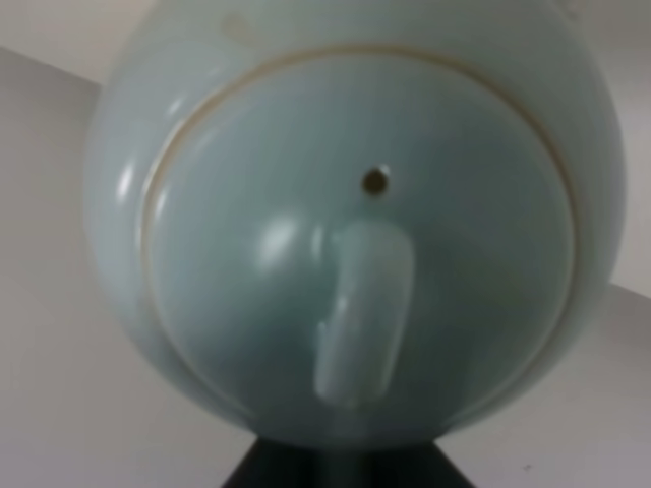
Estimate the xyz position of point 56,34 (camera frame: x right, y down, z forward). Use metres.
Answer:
(-0.176, -0.137, 0.399)

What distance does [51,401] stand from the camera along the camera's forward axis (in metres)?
0.425

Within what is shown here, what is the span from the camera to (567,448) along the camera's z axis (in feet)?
1.270

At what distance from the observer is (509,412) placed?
39.6 cm

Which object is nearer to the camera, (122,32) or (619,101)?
(619,101)

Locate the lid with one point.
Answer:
(356, 245)

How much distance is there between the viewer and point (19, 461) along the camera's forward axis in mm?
416

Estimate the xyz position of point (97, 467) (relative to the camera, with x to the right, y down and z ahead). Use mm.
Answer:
(-155, 145, 413)

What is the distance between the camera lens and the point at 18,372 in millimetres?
432

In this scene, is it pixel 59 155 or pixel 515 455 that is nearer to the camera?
pixel 515 455

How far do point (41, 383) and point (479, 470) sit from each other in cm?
29.9

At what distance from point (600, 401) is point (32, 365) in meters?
0.379

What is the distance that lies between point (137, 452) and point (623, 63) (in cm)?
36.4

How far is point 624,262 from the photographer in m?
0.349

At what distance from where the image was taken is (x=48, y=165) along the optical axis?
1.551 ft

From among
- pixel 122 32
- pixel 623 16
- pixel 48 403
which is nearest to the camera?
pixel 623 16

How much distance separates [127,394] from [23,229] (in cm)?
15.0

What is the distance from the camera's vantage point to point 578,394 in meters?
0.394
